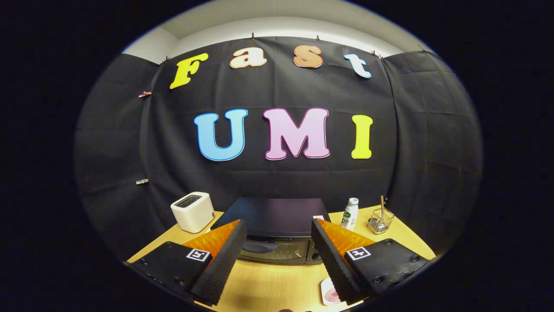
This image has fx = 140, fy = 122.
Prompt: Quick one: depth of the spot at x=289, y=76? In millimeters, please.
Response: 719 millimeters.

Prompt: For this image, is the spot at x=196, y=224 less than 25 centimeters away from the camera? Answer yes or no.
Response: No.

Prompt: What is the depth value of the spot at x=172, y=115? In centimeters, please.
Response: 70.0 centimeters.

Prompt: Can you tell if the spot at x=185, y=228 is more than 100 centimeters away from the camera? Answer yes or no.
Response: No.

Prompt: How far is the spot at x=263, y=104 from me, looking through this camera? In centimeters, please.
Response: 73.8 centimeters.

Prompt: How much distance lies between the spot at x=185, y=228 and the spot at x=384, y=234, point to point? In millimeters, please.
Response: 874 millimeters.

